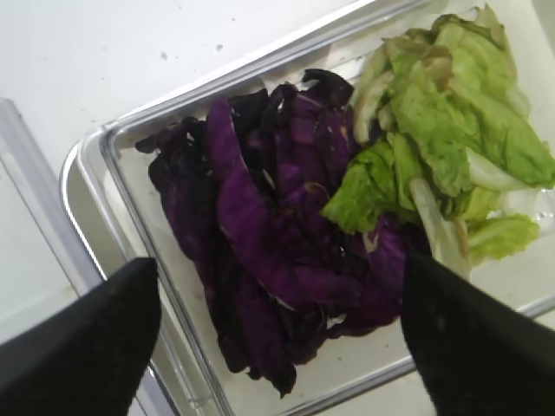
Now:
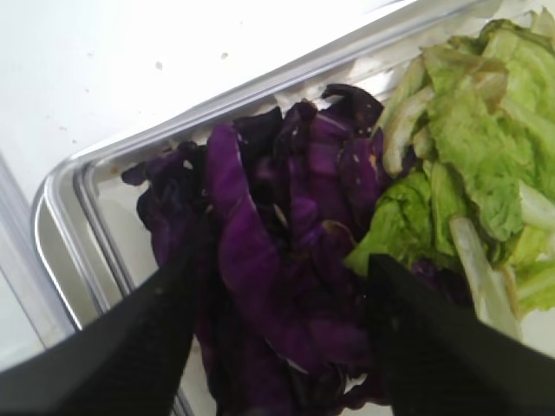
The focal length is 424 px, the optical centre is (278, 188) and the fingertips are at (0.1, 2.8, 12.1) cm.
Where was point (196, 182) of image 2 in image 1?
[198, 152]
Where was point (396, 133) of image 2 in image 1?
[363, 108]
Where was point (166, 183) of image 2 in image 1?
[172, 150]
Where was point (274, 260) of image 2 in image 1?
[263, 211]
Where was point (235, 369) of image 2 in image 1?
[233, 306]
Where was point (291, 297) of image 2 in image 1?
[278, 244]
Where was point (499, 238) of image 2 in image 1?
[450, 194]
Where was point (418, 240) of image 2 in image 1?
[383, 197]
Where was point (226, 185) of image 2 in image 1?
[222, 150]
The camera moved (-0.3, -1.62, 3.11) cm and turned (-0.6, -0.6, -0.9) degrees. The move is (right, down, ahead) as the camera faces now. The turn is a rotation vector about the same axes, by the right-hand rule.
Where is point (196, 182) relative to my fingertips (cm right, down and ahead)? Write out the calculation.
Match in image 1: (198, 152)
Lens distortion: small
Without the rotation = (198, 152) rotated by (0.6, 0.6, 0.9) degrees = (203, 146)
Shift in y = 146 - 182 = -36 px
Pixels from centre = 146 - 188 = -42 px
Depth = (focal length * move down - pixels from centre * move ahead) / shift = (424 * (-1.62) - (-42) * 3.11) / (-36) = (-686.88 - (-130.62)) / (-36) = -556.26 / (-36) = 15.5 cm
Right of the camera = (x - centre x) * depth / focal length = (196 - 278) * 15.5 / 424 = -3.0 cm
Down from the camera = (y - centre y) * depth / focal length = (182 - 188) * 15.5 / 424 = -0.2 cm
Offset = (right, down, depth) - fingertips = (-3.0, -0.2, 15.5) - (0.1, 2.8, 12.1) = (-3.1, -3.0, 3.4) cm
Would closing now pinch that exact spot? no
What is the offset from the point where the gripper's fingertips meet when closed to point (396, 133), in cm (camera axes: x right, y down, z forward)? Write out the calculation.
Match in image 1: (363, 108)
Lens distortion: small
Without the rotation = (363, 108) rotated by (0.6, 0.6, 0.9) degrees = (369, 105)
Shift in y = 105 - 133 = -28 px
Pixels from centre = 105 - 188 = -83 px
Depth = (focal length * move down - pixels from centre * move ahead) / shift = (424 * (-1.62) - (-83) * 3.11) / (-28) = (-686.88 - (-258.13)) / (-28) = -428.75 / (-28) = 15.3 cm
Right of the camera = (x - centre x) * depth / focal length = (396 - 278) * 15.3 / 424 = 4.3 cm
Down from the camera = (y - centre y) * depth / focal length = (133 - 188) * 15.3 / 424 = -2.0 cm
Offset = (right, down, depth) - fingertips = (4.3, -2.0, 15.3) - (0.1, 2.8, 12.1) = (4.2, -4.8, 3.2) cm
Would closing now pinch that exact spot? no
